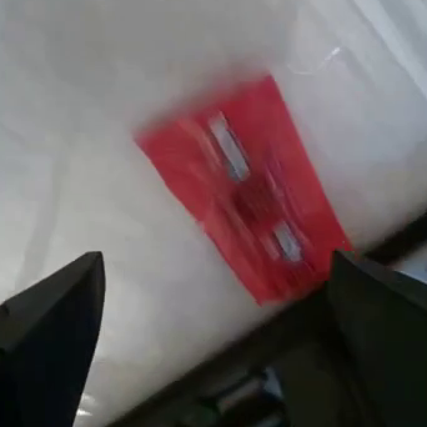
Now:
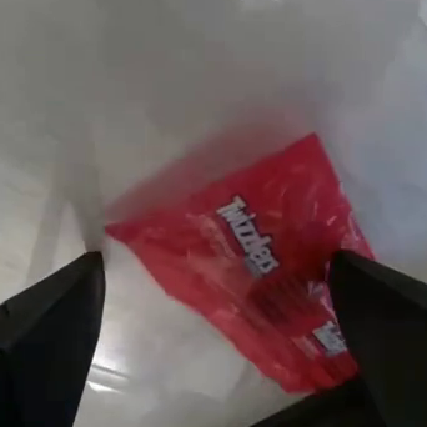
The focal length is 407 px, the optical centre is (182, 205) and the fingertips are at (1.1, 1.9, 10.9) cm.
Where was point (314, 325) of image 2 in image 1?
[277, 231]
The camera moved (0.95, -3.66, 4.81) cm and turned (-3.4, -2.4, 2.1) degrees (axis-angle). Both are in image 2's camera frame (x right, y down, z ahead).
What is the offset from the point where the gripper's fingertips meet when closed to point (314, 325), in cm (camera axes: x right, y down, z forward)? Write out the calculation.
Match in image 1: (277, 231)
Lens distortion: small
Without the rotation = (277, 231) rotated by (3.4, 2.4, -2.1) degrees = (295, 203)
Parallax in y = 203 − 325 = -122 px
Pixels from centre = 203 − 205 = -2 px
Depth = (focal length × move down − pixels from centre × move ahead) ÷ parallax = (407 × (-3.66) − (-2) × 4.81) ÷ (-122) = (-1489.62 − (-9.62)) ÷ (-122) = -1480 ÷ (-122) = 12.1 cm
Right of the camera = (x − centre x) × depth ÷ focal length = (314 − 182) × 12.1 ÷ 407 = 3.9 cm
Down from the camera = (y − centre y) × depth ÷ focal length = (325 − 205) × 12.1 ÷ 407 = 3.6 cm
Offset = (right, down, depth) − fingertips = (3.9, 3.6, 12.1) − (1.1, 1.9, 10.9) = (2.8, 1.7, 1.2) cm
Between the fingers? no
